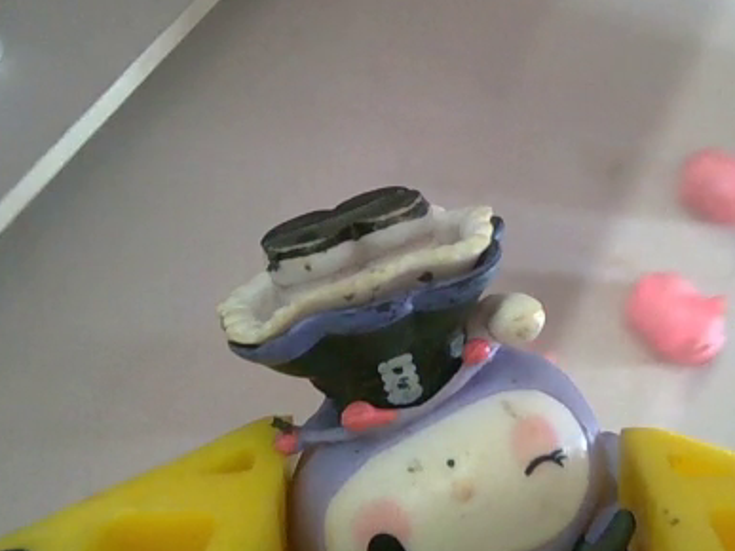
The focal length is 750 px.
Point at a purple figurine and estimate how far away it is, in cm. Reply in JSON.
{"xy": [454, 519], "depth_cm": 7.3}
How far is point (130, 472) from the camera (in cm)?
27.3
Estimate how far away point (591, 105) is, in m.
0.383
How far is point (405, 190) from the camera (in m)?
0.087
